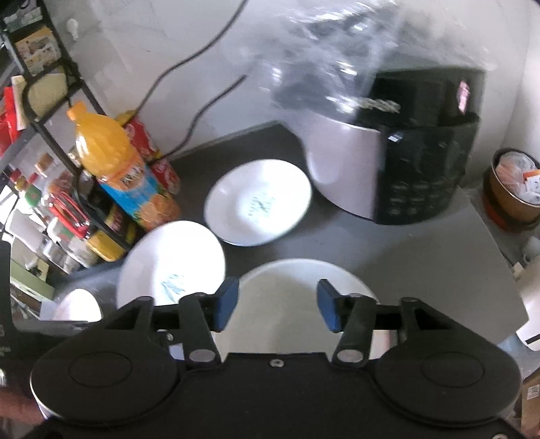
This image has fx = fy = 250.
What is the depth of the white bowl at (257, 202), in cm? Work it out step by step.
Real size ≈ 17.8 cm
Edges: (210, 228), (306, 175)
Size in pixels = √((306 - 210)² + (228 - 175)²) = 110 px
Depth = focal length · real size / size in pixels = 250 · 17.8 / 110 = 40.5 cm
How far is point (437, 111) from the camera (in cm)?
17.4
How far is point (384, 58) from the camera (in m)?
0.158
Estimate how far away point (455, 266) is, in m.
0.289
